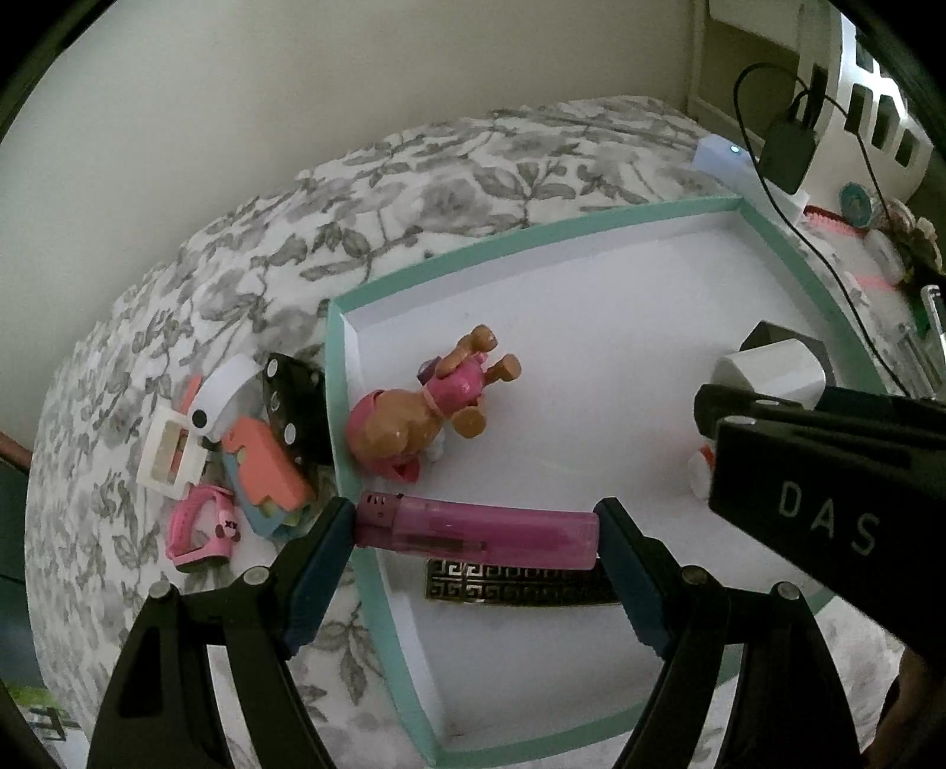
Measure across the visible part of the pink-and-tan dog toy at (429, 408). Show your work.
Real size ≈ 6.5 cm
Endpoints: (358, 461), (485, 368)
Size in the image = √((485 - 358)² + (461 - 368)²) = 157 px
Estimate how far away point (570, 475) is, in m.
0.154
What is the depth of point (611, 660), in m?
0.117
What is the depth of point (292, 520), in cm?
15.6
